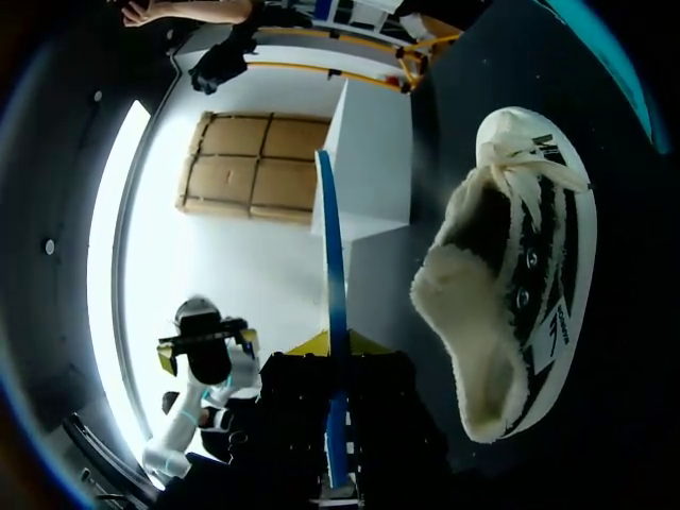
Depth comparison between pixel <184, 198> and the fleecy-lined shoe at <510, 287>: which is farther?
pixel <184, 198>
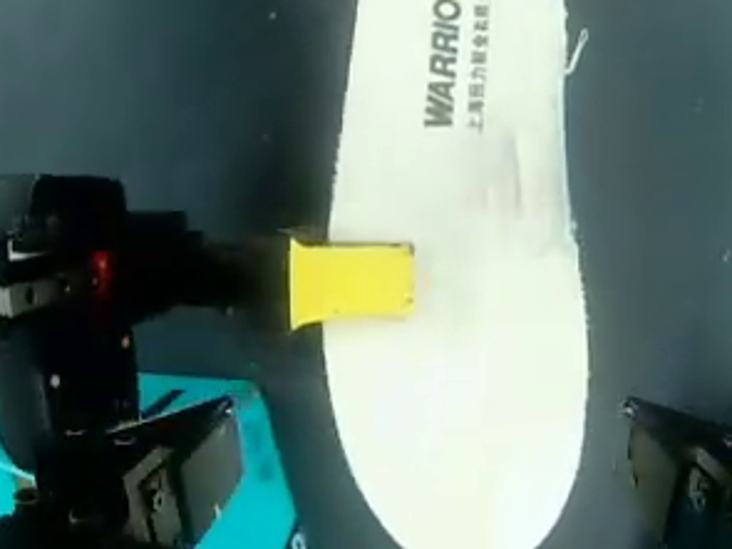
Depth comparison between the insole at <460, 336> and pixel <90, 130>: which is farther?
pixel <90, 130>
